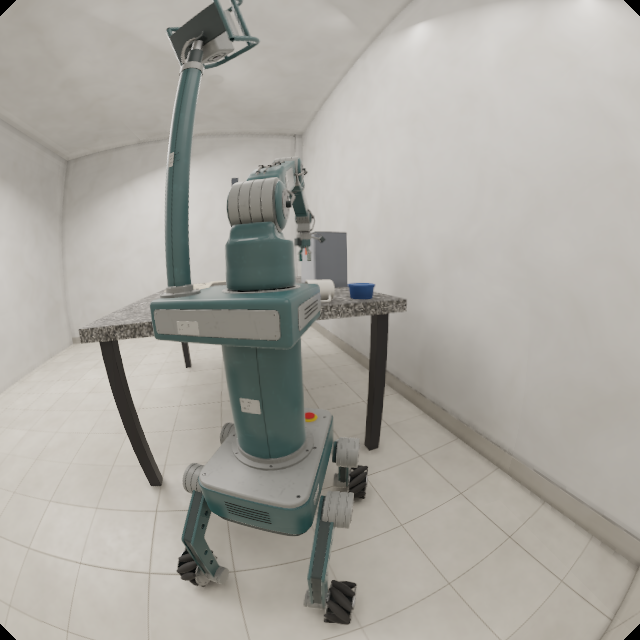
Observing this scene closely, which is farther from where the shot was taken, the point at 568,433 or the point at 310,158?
the point at 310,158

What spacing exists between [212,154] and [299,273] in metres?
2.14

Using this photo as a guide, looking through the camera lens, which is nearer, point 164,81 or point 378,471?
point 378,471

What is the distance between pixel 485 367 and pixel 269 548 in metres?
1.15

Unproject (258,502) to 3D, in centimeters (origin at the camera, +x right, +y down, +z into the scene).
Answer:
(-12.1, 36.0, 43.0)

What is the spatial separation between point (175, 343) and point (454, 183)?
10.410 ft

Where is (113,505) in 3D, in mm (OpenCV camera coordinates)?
(-866, 778, 678)

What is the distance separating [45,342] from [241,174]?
348.5cm

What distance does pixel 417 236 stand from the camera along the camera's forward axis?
1414 millimetres

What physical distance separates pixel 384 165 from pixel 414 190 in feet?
1.31

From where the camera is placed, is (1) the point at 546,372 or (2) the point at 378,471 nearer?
(1) the point at 546,372

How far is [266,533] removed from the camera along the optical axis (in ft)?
2.35

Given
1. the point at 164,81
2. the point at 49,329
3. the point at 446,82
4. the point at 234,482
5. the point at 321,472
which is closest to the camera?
the point at 234,482

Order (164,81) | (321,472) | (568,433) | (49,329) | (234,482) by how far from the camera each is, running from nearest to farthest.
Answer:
1. (234,482)
2. (321,472)
3. (568,433)
4. (164,81)
5. (49,329)

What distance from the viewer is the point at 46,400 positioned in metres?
1.29

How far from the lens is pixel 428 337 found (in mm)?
1424

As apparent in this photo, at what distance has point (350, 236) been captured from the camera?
2234 mm

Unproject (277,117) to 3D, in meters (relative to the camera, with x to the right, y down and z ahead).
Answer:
(-0.537, -2.560, 2.655)

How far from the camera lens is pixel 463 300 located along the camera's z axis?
1.15 meters

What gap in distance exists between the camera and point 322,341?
293.3 centimetres

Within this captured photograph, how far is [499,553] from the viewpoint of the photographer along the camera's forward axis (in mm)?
496

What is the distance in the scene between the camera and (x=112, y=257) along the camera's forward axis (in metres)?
2.80

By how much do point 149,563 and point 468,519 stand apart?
3.760ft
